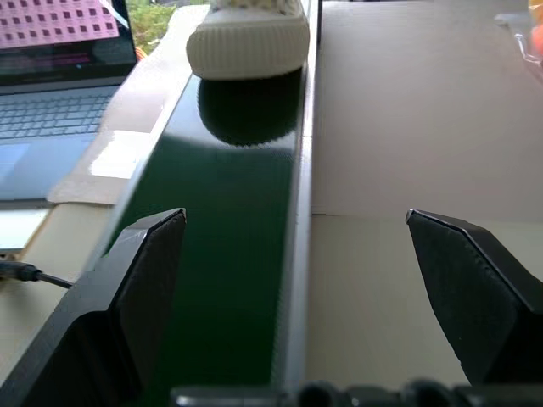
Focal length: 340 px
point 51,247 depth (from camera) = 20.6 cm
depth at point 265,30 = 23.9 cm
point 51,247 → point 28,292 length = 3.0 cm
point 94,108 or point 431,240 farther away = Point 94,108
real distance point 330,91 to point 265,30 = 8.3 cm
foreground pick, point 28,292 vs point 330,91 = Point 28,292
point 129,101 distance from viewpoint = 31.1 cm
